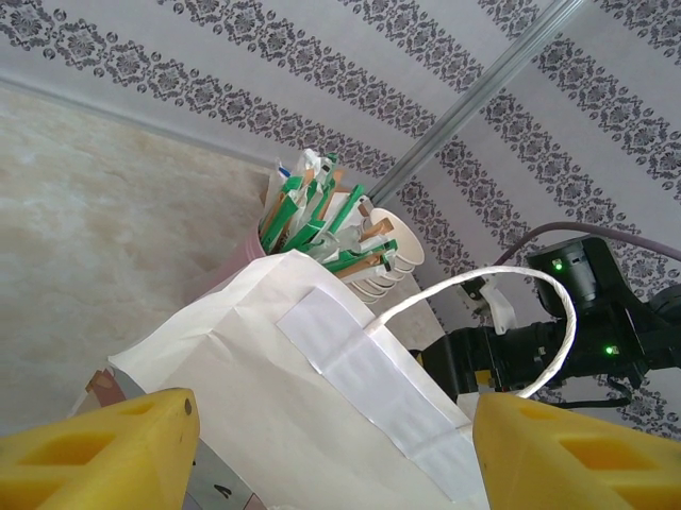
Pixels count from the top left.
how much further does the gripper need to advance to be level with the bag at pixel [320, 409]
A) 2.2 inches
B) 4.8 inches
B
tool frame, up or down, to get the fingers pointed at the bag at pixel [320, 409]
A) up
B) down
B
